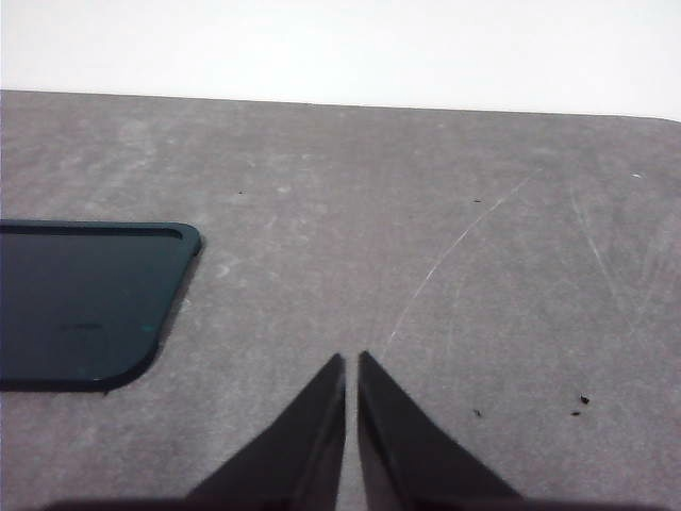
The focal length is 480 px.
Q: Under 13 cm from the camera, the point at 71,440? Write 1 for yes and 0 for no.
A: 0
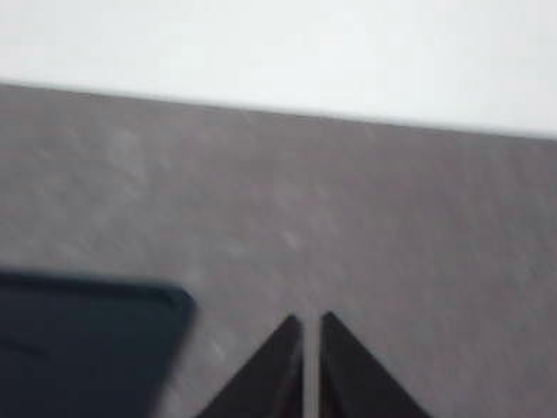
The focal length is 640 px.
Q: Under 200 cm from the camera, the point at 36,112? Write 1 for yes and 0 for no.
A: 1
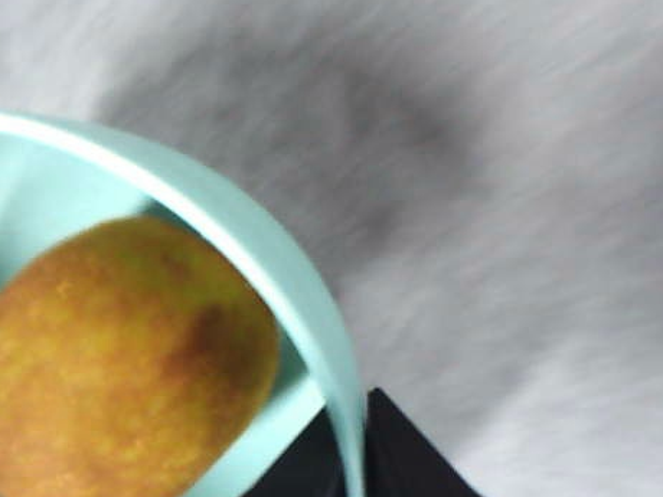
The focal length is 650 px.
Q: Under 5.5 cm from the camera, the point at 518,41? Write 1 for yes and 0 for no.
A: 0
